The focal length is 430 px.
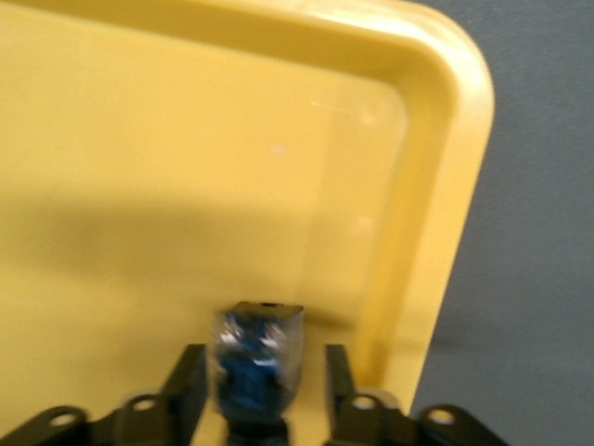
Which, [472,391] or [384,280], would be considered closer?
[384,280]

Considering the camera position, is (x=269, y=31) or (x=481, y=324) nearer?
(x=269, y=31)

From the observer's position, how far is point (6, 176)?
7.20 inches

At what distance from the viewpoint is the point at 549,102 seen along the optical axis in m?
0.183

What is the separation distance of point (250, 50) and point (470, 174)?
0.100m

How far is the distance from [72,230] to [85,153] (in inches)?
1.38

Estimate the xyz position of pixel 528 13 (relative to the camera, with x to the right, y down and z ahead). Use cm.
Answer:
(9.3, -8.5, 17.6)

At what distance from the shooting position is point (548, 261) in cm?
19.7

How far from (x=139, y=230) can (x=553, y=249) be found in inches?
7.27

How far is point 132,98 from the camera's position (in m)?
0.178

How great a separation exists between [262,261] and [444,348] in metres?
0.095

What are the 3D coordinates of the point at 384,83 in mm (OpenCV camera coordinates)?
(36, -58, 180)

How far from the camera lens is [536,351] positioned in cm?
20.6

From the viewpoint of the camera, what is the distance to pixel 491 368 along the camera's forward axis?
0.679 ft

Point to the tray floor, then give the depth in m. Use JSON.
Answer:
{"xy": [92, 176], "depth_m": 0.184}

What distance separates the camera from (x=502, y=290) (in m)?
0.199

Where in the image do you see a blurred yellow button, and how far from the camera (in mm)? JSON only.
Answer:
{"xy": [255, 367], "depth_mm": 146}

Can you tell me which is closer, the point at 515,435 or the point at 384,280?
the point at 384,280

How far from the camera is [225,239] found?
0.628ft
